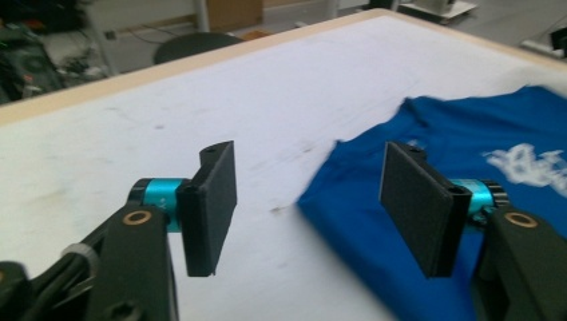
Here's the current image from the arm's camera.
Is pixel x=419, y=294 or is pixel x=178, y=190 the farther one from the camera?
pixel x=419, y=294
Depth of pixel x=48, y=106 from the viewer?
31.2 centimetres
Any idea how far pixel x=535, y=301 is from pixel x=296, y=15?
290.8 centimetres
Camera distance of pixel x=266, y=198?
23.1 centimetres
